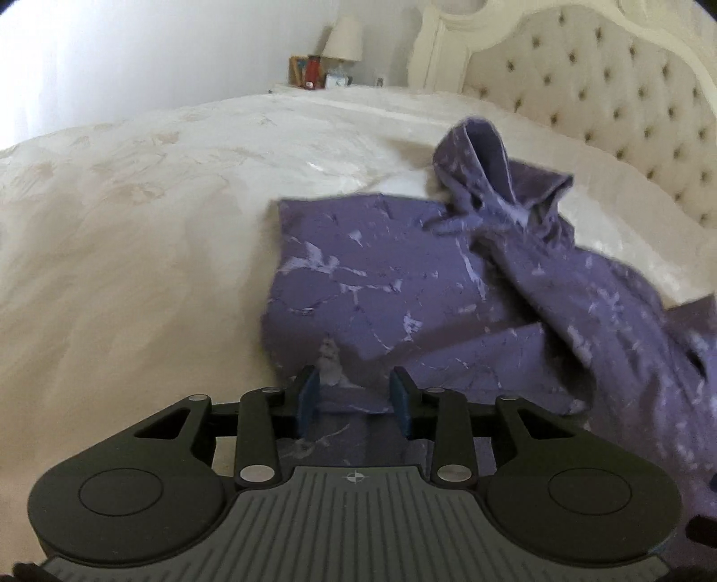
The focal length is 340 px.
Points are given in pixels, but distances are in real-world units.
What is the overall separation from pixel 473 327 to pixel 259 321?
0.14 metres

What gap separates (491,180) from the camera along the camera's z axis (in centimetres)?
39.9

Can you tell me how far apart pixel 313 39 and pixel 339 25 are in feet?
0.52

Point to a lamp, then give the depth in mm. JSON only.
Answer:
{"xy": [342, 33], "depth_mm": 1205}

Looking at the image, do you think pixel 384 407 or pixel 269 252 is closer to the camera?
pixel 384 407

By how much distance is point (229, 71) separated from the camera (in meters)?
1.09

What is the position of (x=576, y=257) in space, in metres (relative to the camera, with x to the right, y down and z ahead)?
(0.271, -0.048, 0.338)

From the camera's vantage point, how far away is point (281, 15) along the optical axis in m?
1.07

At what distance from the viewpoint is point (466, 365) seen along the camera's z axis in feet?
0.57

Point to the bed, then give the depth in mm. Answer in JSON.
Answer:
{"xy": [134, 233], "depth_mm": 211}

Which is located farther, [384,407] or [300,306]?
[300,306]

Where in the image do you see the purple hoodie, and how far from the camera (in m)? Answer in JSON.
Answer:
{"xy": [403, 286], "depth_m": 0.221}

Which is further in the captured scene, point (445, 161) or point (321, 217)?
point (445, 161)

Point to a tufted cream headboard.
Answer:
[604,75]

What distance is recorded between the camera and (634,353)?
232 millimetres

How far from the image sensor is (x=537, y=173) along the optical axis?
428 millimetres

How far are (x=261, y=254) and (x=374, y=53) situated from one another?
1632 millimetres

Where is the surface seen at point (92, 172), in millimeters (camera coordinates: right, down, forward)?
(-285, -136, 262)

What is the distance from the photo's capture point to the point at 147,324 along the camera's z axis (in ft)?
0.51

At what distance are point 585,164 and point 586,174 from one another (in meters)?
0.10

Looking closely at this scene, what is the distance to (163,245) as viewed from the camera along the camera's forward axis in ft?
0.68
